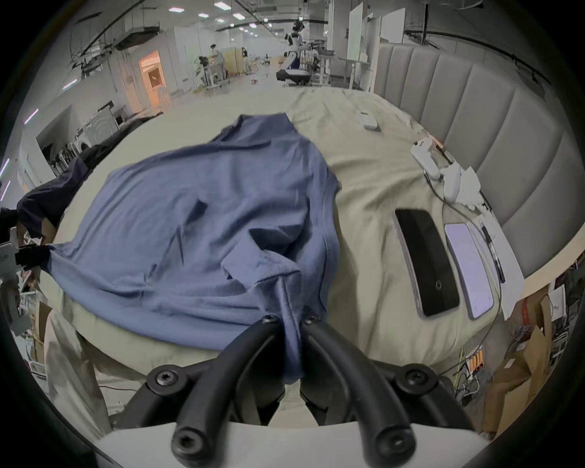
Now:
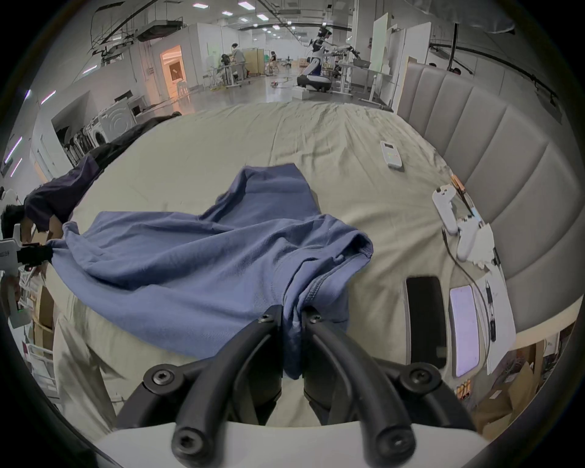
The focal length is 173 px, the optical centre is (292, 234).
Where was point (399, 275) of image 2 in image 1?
[387, 209]
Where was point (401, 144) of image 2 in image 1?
[377, 113]
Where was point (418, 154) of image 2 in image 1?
[394, 120]
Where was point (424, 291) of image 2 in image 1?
[416, 222]
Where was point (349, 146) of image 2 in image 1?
[326, 115]
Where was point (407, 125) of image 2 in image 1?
[383, 99]
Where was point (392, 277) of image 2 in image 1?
[379, 210]
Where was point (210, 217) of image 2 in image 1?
moved
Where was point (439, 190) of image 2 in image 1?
[416, 143]
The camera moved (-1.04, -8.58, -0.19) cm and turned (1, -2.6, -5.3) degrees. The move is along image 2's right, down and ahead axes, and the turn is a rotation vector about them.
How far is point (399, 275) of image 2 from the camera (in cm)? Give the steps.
In image 1: (387, 209)
Lens distortion: too large to triangulate
Depth ≈ 23.2 cm
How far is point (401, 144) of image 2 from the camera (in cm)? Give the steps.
In image 1: (377, 113)
Lens distortion: too large to triangulate
Depth ≈ 47.2 cm
